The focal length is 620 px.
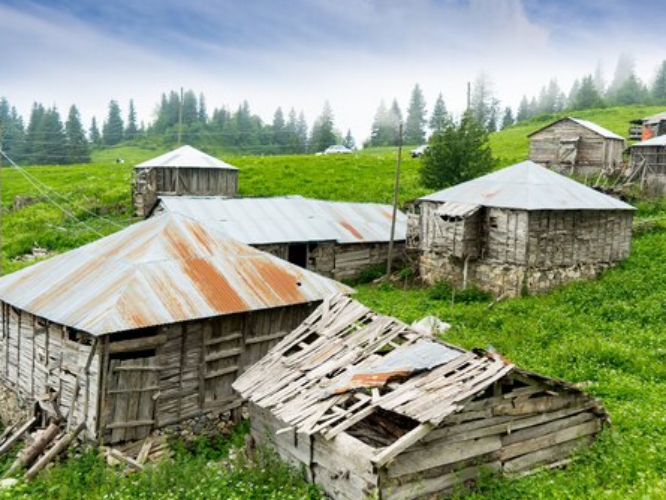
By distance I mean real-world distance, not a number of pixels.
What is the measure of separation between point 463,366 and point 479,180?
65.6 feet

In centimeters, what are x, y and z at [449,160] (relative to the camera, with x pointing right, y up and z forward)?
(768, 585, 4035)

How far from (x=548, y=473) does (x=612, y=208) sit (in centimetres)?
1807

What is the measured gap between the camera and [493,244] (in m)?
26.2

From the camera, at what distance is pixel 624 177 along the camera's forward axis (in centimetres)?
4347

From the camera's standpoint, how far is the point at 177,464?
13.3 metres

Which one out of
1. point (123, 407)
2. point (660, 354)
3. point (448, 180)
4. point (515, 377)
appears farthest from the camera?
point (448, 180)

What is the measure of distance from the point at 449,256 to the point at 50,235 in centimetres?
2684

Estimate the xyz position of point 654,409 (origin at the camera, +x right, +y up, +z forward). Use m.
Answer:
(7.14, -3.54, 13.37)

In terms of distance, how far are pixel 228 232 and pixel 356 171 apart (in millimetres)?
32238

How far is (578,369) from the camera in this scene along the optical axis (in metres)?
16.7

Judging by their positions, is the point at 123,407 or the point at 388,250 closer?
the point at 123,407

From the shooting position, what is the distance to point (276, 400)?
1190 centimetres

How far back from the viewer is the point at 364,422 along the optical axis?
1123 centimetres

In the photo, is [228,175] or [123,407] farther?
[228,175]

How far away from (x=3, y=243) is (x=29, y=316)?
1041 inches

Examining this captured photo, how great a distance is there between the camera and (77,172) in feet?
237

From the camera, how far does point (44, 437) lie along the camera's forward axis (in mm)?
14713

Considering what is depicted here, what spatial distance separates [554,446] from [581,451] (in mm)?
636

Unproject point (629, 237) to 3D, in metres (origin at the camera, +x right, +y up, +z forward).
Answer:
(13.43, 0.58, 27.39)

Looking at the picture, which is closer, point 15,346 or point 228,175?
point 15,346

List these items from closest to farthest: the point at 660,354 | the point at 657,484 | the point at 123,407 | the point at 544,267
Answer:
1. the point at 657,484
2. the point at 123,407
3. the point at 660,354
4. the point at 544,267

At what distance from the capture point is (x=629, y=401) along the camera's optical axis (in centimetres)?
1429
